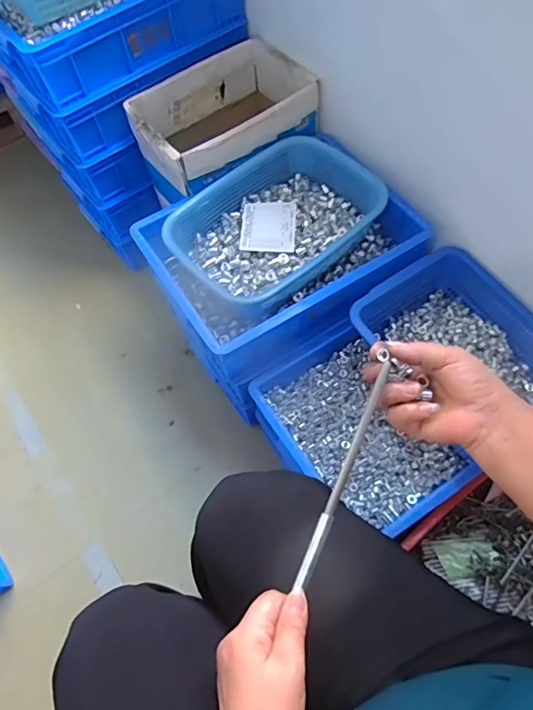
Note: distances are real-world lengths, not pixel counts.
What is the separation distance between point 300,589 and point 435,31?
2.160 feet

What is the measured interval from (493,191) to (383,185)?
0.17m

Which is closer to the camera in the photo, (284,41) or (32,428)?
(284,41)

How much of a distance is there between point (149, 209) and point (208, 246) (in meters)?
0.27

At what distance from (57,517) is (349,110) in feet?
2.92

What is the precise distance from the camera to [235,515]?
492 millimetres

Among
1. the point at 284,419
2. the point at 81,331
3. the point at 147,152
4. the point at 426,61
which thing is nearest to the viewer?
the point at 426,61

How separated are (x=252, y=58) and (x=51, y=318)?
71.2cm

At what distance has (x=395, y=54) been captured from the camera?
665 millimetres

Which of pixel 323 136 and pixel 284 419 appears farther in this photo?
pixel 323 136

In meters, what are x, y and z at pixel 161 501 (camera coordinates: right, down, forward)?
(-0.195, 0.271, 0.889)

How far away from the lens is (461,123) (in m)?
0.65

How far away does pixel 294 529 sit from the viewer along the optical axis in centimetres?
48.6

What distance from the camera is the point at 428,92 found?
26.25 inches

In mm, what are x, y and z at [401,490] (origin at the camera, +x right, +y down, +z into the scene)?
(200, 200, 710)

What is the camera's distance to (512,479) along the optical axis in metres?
0.40

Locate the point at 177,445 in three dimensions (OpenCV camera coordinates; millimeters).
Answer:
(-174, 177, 941)

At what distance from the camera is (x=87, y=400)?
98.3 centimetres

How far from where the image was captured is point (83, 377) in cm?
101.1

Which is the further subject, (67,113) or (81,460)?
(81,460)

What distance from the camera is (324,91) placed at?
84.3 cm

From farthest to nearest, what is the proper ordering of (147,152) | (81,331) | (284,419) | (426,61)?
(81,331) → (147,152) → (284,419) → (426,61)

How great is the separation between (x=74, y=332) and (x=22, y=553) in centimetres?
46.0
